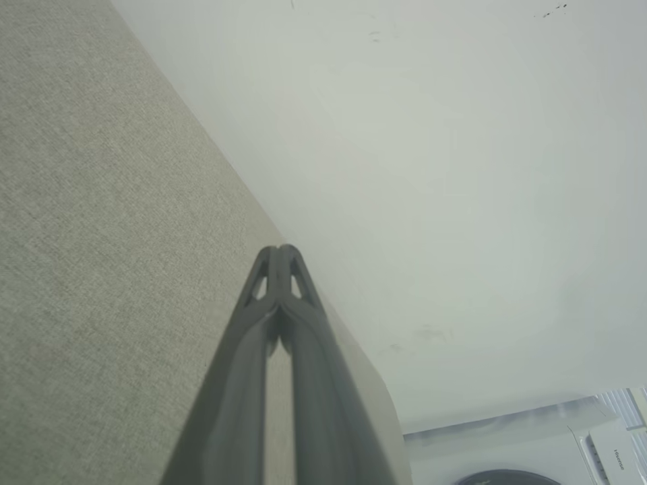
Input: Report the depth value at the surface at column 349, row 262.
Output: 771 millimeters
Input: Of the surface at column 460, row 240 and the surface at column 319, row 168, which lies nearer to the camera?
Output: the surface at column 319, row 168
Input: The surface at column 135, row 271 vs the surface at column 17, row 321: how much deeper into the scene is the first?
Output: 68 millimeters
